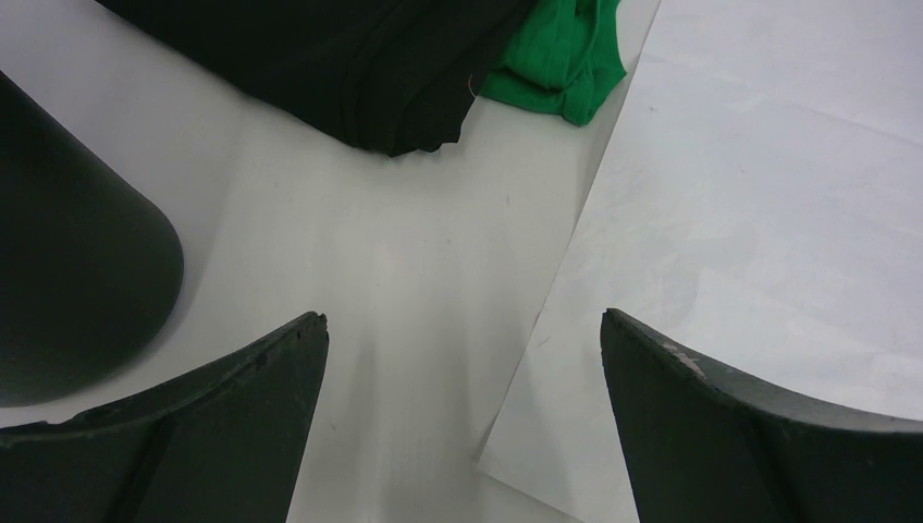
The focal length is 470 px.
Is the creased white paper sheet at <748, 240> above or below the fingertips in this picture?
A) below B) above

B

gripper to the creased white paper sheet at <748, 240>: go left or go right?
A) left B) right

B

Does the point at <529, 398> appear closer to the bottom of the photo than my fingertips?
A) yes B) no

A

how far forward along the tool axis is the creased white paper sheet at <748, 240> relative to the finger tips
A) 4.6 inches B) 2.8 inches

B

